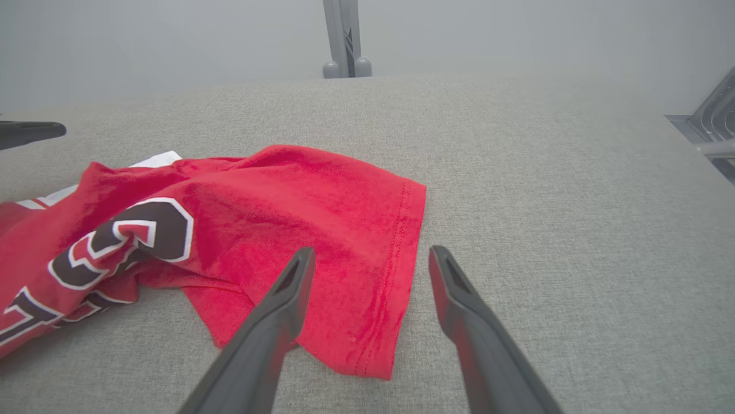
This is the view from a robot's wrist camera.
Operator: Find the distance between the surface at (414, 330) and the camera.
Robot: 0.168 metres.
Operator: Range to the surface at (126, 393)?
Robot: 0.157 metres.
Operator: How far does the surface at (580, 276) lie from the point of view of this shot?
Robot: 0.187 metres.
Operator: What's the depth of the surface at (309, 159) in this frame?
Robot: 0.204 metres.
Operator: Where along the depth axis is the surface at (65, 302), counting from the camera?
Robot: 0.149 metres.
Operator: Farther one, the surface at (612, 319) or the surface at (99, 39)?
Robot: The surface at (99, 39).
